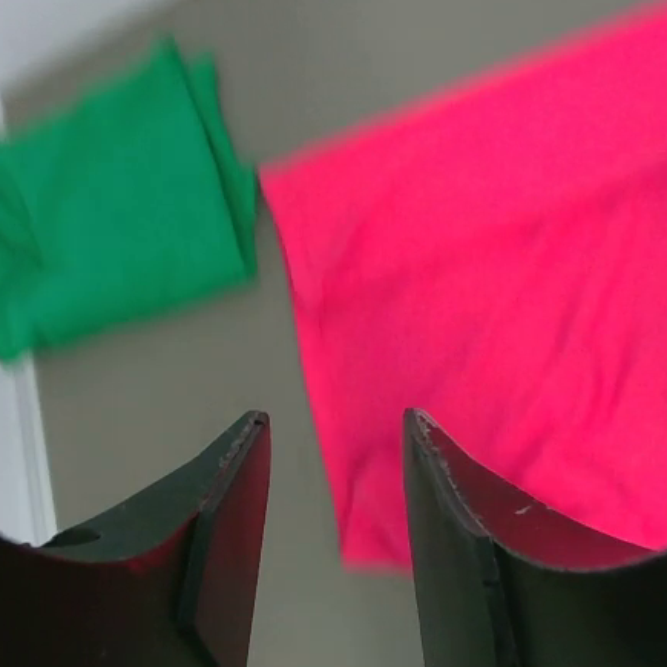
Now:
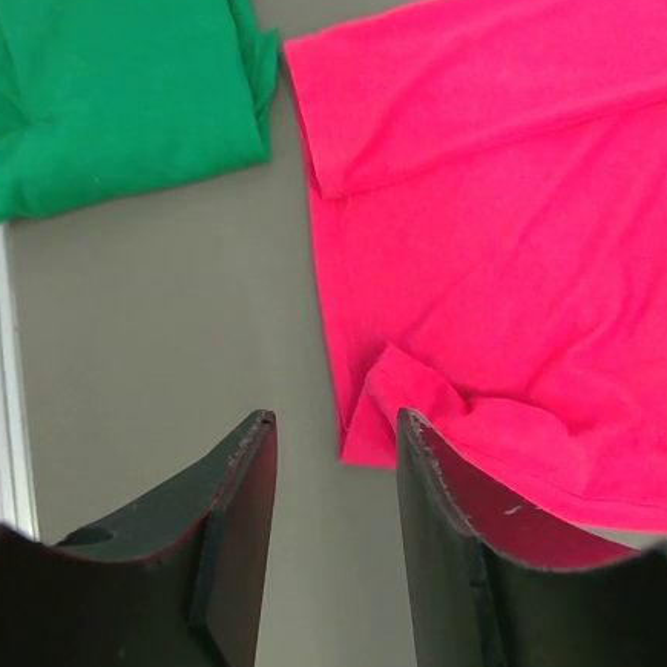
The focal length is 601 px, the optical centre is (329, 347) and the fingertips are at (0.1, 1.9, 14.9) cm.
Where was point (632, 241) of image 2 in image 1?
[599, 330]
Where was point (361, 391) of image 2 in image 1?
[355, 490]
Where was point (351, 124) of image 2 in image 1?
[326, 239]
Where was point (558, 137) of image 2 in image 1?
[520, 235]
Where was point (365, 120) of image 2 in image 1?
[338, 235]
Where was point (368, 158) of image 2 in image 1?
[344, 268]
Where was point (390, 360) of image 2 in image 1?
[377, 462]
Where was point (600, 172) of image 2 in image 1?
[562, 266]
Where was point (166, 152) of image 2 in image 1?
[161, 280]
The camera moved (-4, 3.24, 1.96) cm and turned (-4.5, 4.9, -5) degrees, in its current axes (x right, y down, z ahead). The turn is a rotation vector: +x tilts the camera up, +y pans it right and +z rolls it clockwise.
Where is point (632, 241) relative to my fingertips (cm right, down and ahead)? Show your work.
In image 1: (599, 330)
Lens distortion: small
With the camera's turn undone = (599, 330) rotated by (4.5, -4.9, 5) degrees = (543, 305)
Parallax in x = 543 − 632 = -89 px
Pixels from centre = 543 − 329 = 214 px
Depth = (focal length × move right − pixels from centre × move ahead) / parallax = (601 × (-4) − 214 × 1.96) / (-89) = (-2404 − 419.44) / (-89) = -2823.44 / (-89) = 31.7 cm
Right of the camera ≈ 16.1 cm
Down from the camera ≈ -5.7 cm
From the fingertips = (right, down, depth) − fingertips = (16.1, -5.7, 31.7) − (0.1, 1.9, 14.9) = (16.0, -7.6, 16.8) cm
Between the fingers? no
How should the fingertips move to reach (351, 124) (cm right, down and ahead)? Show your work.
In image 1: (326, 239)
Lens distortion: small
With the camera's turn undone = (326, 239) rotated by (4.5, -4.9, 5) degrees = (286, 187)
Parallax in x = 286 − 351 = -65 px
Pixels from centre = 286 − 329 = -43 px
Depth = (focal length × move right − pixels from centre × move ahead) / parallax = (601 × (-4) − (-43) × 1.96) / (-65) = (-2404 − (-84.28)) / (-65) = -2319.72 / (-65) = 35.7 cm
Right of the camera = (x − centre x) × depth / focal length = (351 − 329) × 35.7 / 601 = 1.3 cm
Down from the camera = (y − centre y) × depth / focal length = (124 − 347) × 35.7 / 601 = -13.2 cm
From the fingertips = (right, down, depth) − fingertips = (1.3, -13.2, 35.7) − (0.1, 1.9, 14.9) = (1.2, -15.1, 20.8) cm
Between the fingers? no
